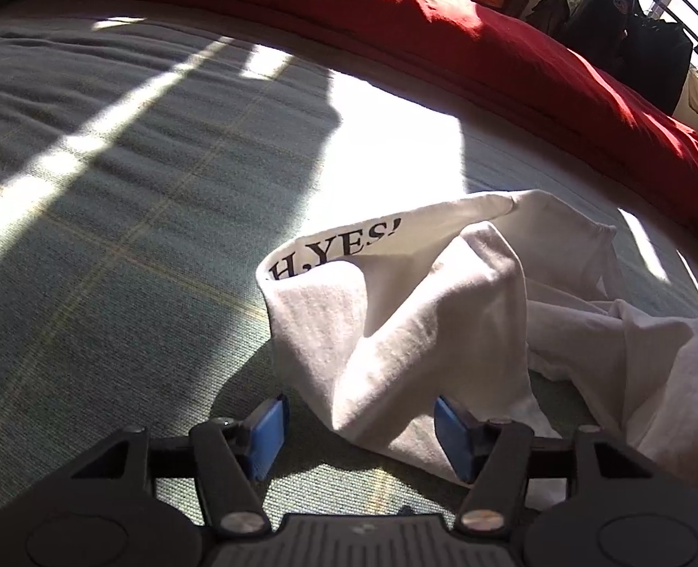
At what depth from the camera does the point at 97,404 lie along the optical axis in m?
0.14

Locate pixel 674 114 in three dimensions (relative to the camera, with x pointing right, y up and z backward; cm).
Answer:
(194.6, 105.9, -172.9)

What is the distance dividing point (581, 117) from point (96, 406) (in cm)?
72.7

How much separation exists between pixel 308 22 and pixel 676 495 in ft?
2.15

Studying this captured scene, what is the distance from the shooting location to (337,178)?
300 millimetres

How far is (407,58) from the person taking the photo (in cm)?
54.2

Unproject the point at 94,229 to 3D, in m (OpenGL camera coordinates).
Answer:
(-0.138, 0.031, -0.190)

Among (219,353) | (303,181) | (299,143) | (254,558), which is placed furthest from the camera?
(299,143)

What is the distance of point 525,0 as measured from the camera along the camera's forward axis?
52.10 inches

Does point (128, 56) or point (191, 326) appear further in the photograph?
point (128, 56)

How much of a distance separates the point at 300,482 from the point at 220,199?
17.0cm

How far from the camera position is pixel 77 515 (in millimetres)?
52

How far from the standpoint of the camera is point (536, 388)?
8.24 inches

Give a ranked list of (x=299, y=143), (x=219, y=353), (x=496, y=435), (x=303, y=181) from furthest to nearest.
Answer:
1. (x=299, y=143)
2. (x=303, y=181)
3. (x=219, y=353)
4. (x=496, y=435)

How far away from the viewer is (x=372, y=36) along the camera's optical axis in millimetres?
530

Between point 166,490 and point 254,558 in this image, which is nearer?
point 254,558

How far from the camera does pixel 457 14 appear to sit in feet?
1.74

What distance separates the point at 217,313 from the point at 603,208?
1.714 ft

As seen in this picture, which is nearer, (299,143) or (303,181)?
(303,181)

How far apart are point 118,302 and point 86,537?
0.14 metres

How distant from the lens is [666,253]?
1.623 ft

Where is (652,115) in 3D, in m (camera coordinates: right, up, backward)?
(0.716, 0.415, -0.716)

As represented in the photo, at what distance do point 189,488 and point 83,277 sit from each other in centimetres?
11.4
